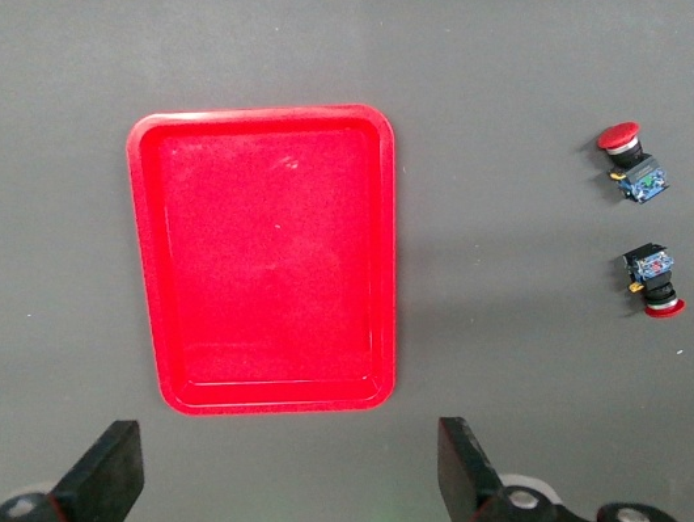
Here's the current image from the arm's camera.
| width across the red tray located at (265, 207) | 27 cm |
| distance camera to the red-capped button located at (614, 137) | 51 cm |
